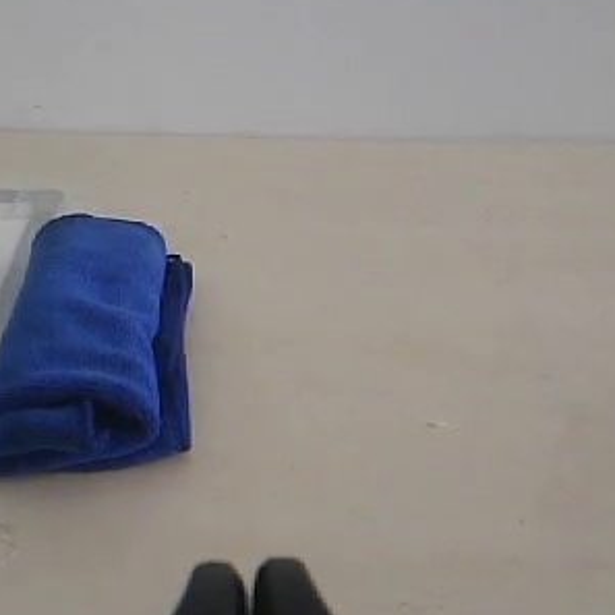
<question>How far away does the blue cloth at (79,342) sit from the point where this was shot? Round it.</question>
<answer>0.41 meters.</answer>
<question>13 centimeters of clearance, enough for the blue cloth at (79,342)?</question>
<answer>Yes.</answer>
